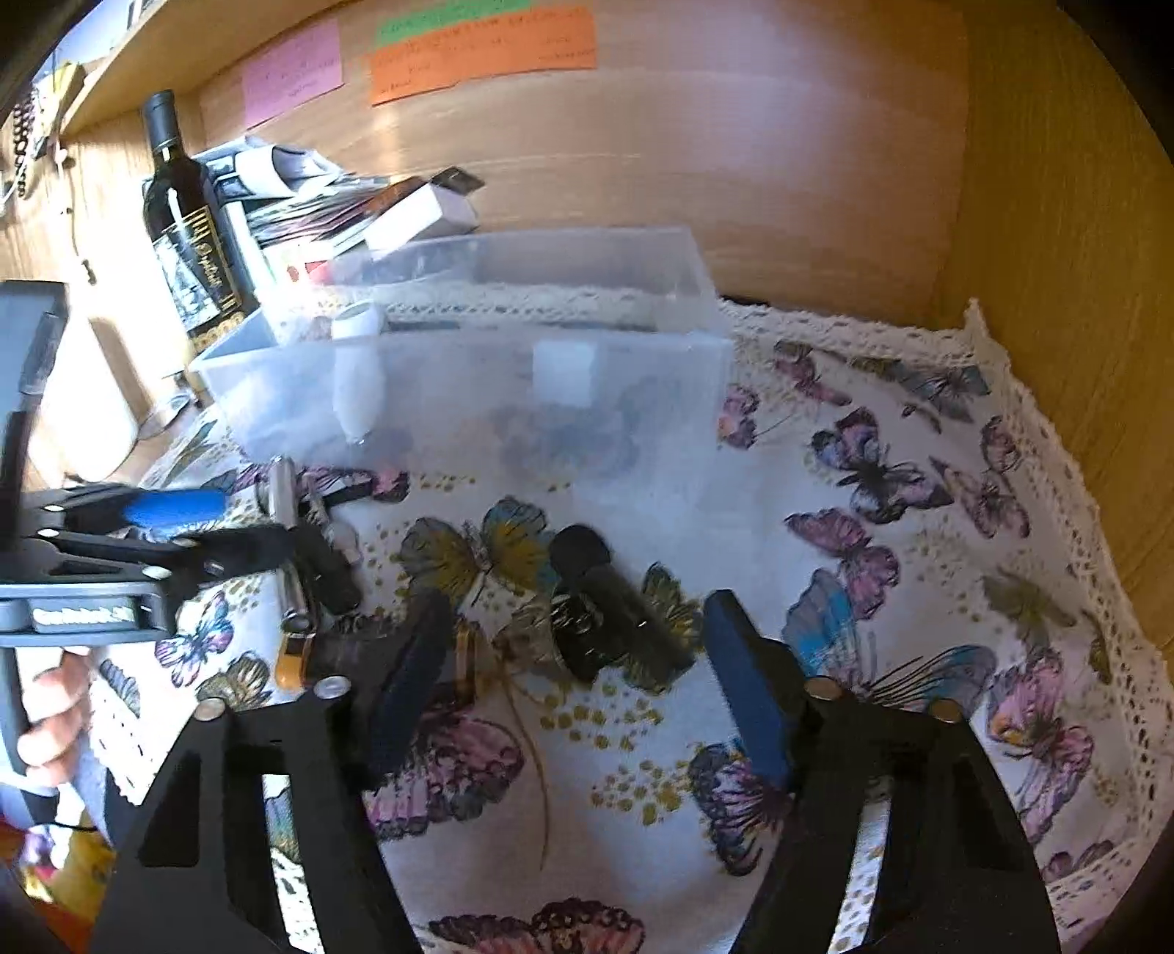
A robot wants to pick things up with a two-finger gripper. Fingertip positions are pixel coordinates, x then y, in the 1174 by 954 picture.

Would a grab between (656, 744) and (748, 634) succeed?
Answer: No

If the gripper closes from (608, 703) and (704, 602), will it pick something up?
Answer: Yes

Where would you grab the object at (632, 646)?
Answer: [[542, 644], [662, 574]]

